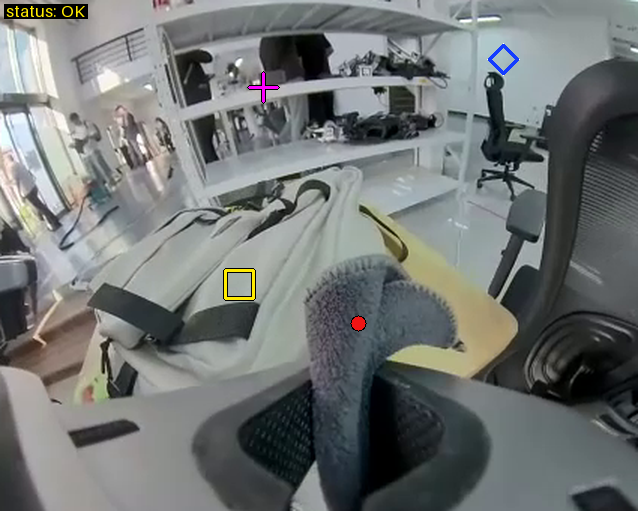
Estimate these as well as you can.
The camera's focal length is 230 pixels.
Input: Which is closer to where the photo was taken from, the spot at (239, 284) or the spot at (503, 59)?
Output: the spot at (239, 284)
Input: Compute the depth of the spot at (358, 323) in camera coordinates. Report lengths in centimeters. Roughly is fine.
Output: 7 centimeters
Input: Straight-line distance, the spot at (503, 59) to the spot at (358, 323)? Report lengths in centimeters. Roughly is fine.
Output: 567 centimeters
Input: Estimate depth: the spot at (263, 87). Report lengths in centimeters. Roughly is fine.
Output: 91 centimeters
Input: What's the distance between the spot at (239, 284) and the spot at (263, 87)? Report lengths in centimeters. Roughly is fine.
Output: 110 centimeters
